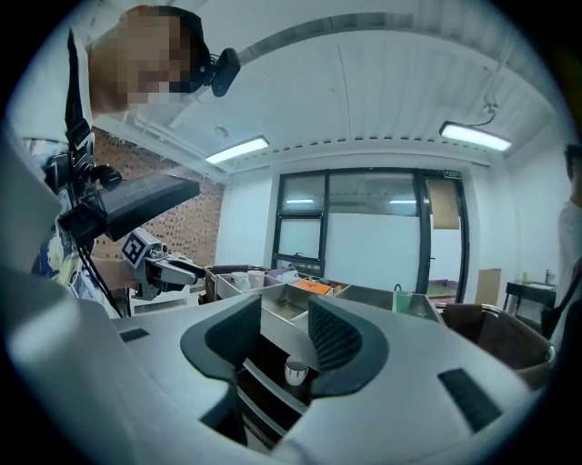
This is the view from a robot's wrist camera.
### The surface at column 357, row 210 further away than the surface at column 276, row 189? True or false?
false

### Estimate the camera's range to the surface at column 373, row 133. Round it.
about 1.7 m

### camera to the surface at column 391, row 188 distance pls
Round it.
about 2.0 m

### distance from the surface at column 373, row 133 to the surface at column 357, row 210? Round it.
about 1.3 m

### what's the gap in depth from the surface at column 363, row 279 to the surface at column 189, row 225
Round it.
about 0.3 m

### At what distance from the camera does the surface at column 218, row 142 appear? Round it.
about 2.1 m

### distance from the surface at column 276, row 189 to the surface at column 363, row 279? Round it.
about 2.3 m

